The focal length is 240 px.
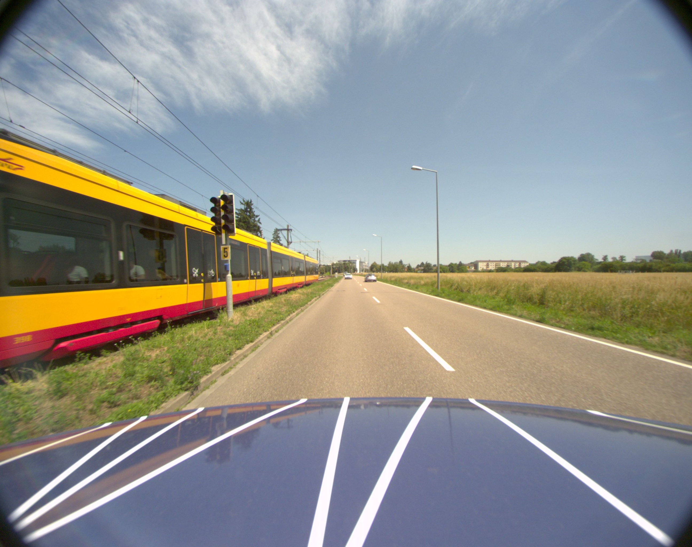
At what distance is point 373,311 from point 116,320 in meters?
8.09

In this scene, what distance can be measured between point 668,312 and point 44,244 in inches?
488

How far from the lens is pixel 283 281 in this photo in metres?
16.2

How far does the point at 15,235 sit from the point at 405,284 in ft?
86.5

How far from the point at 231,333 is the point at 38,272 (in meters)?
3.25

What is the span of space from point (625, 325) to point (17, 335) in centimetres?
1164

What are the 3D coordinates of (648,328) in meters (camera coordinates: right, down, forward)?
(6.80, 1.17, 5.49)

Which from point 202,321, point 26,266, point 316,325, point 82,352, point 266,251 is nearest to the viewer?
point 26,266

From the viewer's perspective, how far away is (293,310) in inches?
388

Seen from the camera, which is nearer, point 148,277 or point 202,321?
point 148,277

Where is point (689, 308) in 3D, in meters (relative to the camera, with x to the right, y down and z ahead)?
(8.53, 0.81, 6.05)

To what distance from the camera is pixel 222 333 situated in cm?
594

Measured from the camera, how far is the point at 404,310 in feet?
33.7

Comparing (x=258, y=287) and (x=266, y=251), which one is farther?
(x=266, y=251)

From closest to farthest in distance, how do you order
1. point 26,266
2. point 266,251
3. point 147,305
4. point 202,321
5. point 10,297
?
point 10,297
point 26,266
point 147,305
point 202,321
point 266,251

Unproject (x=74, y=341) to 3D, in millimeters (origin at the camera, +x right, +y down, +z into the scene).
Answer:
(-4370, 1039, 3892)

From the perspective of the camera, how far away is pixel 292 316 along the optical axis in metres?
8.97

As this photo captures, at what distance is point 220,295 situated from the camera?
827 centimetres

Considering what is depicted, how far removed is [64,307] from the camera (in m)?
3.75

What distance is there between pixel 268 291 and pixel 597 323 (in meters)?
13.0

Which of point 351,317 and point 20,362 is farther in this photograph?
point 351,317

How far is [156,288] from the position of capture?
5579mm

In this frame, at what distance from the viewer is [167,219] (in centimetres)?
598
